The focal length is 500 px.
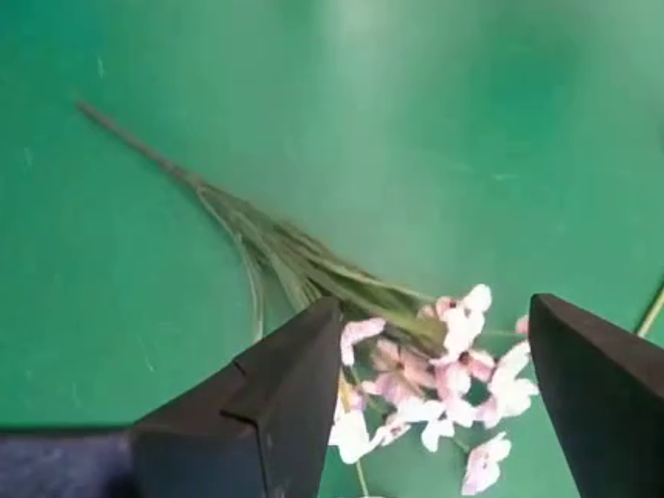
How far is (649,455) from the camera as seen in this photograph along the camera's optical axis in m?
0.06

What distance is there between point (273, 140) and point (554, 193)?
7.20 inches

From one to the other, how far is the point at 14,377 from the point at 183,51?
218 millimetres

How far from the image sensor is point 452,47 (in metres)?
0.35

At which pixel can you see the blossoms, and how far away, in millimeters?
[427,379], 249 millimeters

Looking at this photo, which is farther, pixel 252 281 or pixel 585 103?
pixel 585 103

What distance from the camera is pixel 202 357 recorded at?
0.900ft

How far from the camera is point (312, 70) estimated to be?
1.113ft

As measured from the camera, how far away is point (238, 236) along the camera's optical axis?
296mm

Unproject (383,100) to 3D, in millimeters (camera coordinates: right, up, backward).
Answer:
(35, 100, -333)

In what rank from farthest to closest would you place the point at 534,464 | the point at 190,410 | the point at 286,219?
1. the point at 286,219
2. the point at 534,464
3. the point at 190,410

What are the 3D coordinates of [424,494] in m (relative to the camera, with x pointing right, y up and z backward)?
(0.047, -0.123, -0.250)

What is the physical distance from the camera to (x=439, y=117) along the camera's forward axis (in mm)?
329

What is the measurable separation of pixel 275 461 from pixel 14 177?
0.31 m

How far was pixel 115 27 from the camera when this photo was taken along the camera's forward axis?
348 millimetres

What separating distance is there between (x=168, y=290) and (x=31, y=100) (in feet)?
0.51

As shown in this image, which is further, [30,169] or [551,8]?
[551,8]

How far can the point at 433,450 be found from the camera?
257mm
